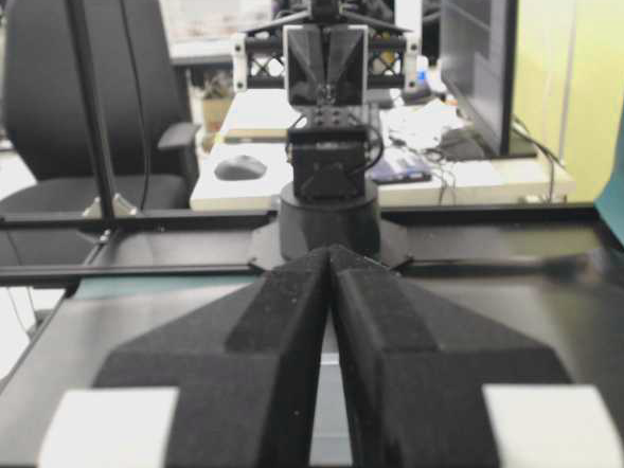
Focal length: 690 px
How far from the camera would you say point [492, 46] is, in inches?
42.1 in

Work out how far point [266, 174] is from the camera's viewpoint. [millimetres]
1196 mm

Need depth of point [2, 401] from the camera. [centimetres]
60.4 cm

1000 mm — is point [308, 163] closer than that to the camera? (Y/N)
Y

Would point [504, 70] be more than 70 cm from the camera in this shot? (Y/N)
Y

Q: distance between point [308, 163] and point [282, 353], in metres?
0.658 m

